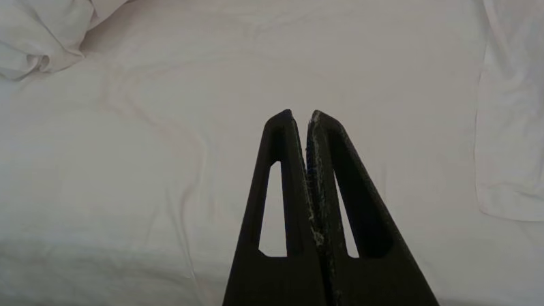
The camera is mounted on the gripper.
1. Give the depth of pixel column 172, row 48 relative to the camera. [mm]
608mm
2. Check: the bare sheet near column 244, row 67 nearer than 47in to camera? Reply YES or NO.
YES
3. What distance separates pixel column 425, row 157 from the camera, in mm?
452mm
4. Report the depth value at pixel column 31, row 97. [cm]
52.3cm
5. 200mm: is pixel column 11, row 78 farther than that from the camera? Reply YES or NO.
YES
